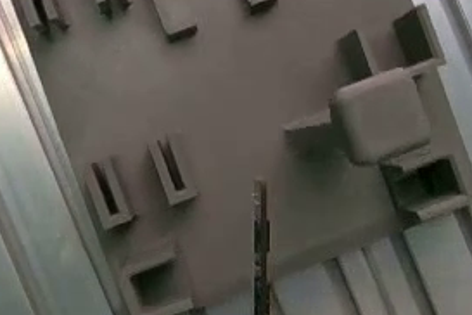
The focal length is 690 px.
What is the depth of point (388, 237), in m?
0.387
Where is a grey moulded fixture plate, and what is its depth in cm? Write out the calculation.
Position in the image: (229, 32)
Endpoints: (66, 145), (426, 12)
Span in the image = √((426 − 66)² + (145 − 12)²) = 384 px
Physical span ≈ 20.1 cm
Depth = focal length × physical span ÷ span in the image = 690 × 20.1 ÷ 384 = 36.1 cm
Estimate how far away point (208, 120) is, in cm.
37.5
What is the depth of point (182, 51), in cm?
37.5
